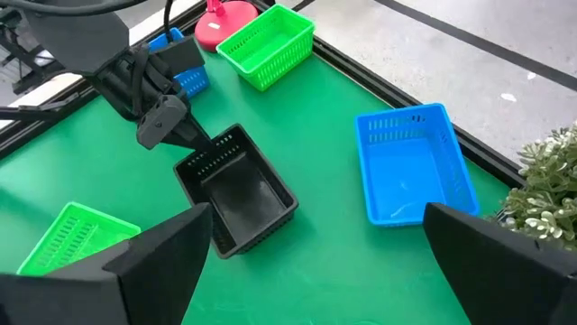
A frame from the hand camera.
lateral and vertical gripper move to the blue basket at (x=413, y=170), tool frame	15.6 cm to the right, 9.0 cm down
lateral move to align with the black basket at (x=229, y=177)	10.4 cm to the left
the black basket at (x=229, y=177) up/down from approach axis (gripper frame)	12.1 cm down
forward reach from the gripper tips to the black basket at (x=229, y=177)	31.8 cm
